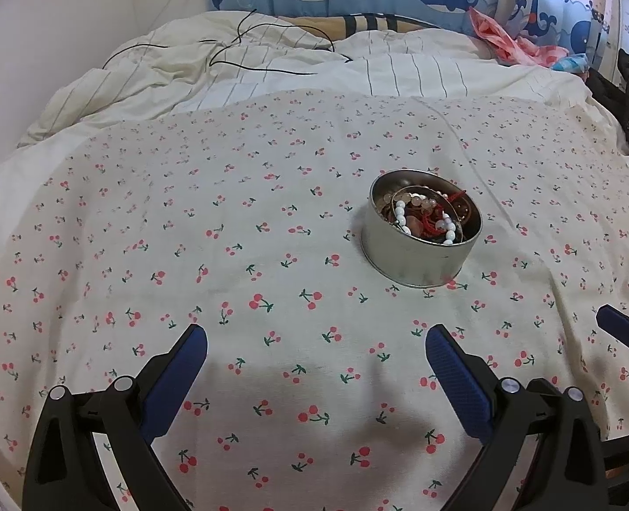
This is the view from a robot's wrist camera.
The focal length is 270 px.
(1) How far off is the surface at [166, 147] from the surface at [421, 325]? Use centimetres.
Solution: 43.3 centimetres
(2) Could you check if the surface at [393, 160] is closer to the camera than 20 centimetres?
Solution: no
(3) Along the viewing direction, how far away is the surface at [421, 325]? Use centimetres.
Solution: 17.6 centimetres from the camera.
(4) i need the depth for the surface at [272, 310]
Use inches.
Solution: Its depth is about 7.4 inches.
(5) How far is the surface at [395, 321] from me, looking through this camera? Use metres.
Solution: 0.179 metres from the camera.
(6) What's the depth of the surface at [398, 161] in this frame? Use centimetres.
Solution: 30.4 centimetres or so.
